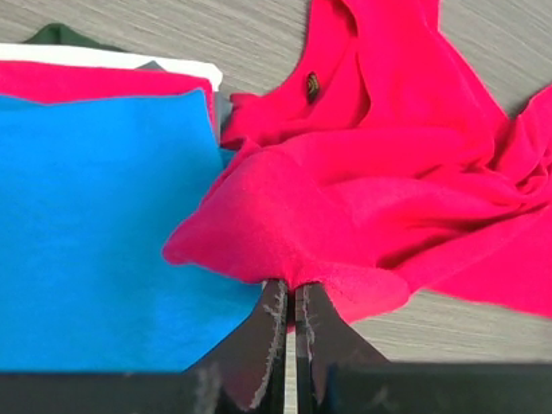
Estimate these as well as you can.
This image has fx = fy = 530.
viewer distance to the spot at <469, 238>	43.3 cm.
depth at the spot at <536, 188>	49.1 cm.
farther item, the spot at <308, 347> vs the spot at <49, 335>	The spot at <49, 335>.
